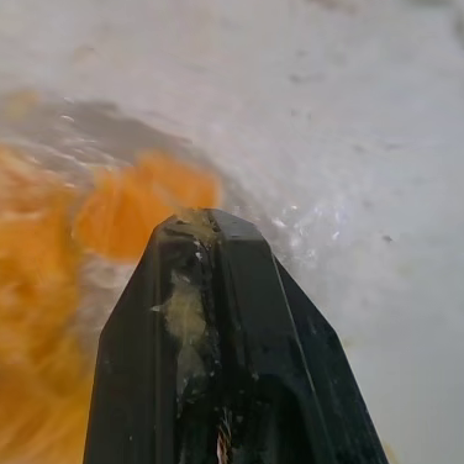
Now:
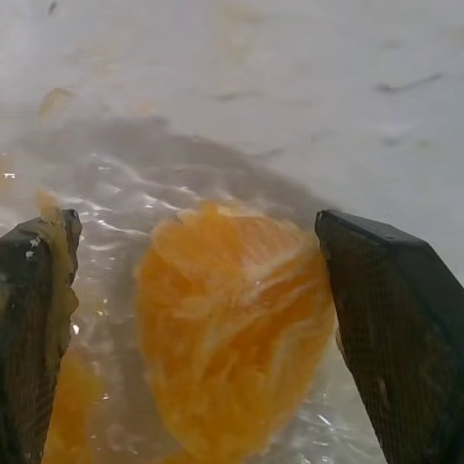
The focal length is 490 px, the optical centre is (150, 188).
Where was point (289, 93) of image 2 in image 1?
[237, 72]
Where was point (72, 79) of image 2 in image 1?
[97, 38]
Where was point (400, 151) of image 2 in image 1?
[298, 117]
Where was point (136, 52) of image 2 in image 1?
[143, 29]
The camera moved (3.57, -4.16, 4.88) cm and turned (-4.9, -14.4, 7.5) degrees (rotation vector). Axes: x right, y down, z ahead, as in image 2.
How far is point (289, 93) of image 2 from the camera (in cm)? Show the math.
Same point in image 1: (237, 72)
Lens distortion: small
Without the rotation = (237, 72) rotated by (4.9, 14.4, -7.5) degrees = (356, -5)
Disparity in y = -5 − 93 = -98 px
Pixels from centre = -5 − 188 = -193 px
Depth = (focal length × move down − pixels from centre × move ahead) / disparity = (490 × (-4.16) − (-193) × 4.88) / (-98) = (-2038.4 − (-941.84)) / (-98) = -1096.56 / (-98) = 11.2 cm
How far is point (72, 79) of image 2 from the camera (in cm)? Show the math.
Same point in image 1: (97, 38)
Lens distortion: small
Without the rotation = (97, 38) rotated by (4.9, 14.4, -7.5) degrees = (198, -9)
Disparity in x = 198 − 72 = 126 px
Pixels from centre = 198 − 150 = 48 px
Depth = (focal length × move right − pixels from centre × move ahead) / disparity = (490 × 3.57 − 48 × 4.88) / 126 = (1749.3 − 234.24) / 126 = 1515.06 / 126 = 12.0 cm
